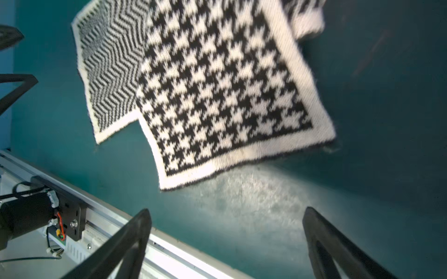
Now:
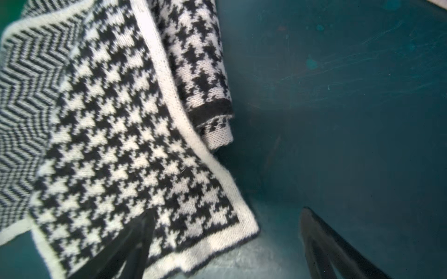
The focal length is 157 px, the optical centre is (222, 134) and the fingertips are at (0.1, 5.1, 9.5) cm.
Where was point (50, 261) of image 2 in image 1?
[151, 141]
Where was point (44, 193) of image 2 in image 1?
[145, 87]
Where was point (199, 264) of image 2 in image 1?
[269, 156]
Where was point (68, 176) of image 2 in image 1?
[161, 74]
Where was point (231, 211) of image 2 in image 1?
[305, 117]
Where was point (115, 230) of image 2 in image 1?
[195, 124]
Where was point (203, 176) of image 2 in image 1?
[278, 79]
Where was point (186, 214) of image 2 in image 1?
[257, 114]
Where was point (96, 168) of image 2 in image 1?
[181, 70]
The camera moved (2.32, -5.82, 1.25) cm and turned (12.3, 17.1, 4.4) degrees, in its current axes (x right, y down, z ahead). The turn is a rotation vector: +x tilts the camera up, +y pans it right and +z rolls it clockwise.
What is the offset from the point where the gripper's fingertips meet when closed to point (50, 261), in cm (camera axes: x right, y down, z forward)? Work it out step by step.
In image 1: (151, 141)
Lens distortion: small, but non-square pixels can throw off triangulation
Estimated depth ≈ 16.2 cm
Right of the camera ≈ -17.8 cm
Down from the camera ≈ 12.4 cm
From the fingertips = (right, down, depth) − fingertips = (-17.8, 12.4, 16.2) − (0.1, 5.1, 9.5) = (-17.9, 7.3, 6.7) cm
If I closed now, would that point be between the fingertips? no
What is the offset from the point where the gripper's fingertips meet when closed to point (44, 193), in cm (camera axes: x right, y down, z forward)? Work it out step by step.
In image 1: (145, 87)
Lens distortion: small, but non-square pixels can throw off triangulation
Estimated depth ≈ 15.5 cm
Right of the camera ≈ -17.7 cm
Down from the camera ≈ 5.5 cm
From the fingertips = (right, down, depth) − fingertips = (-17.7, 5.5, 15.5) − (0.1, 5.1, 9.5) = (-17.8, 0.4, 6.0) cm
If I closed now, would that point be between the fingertips? no
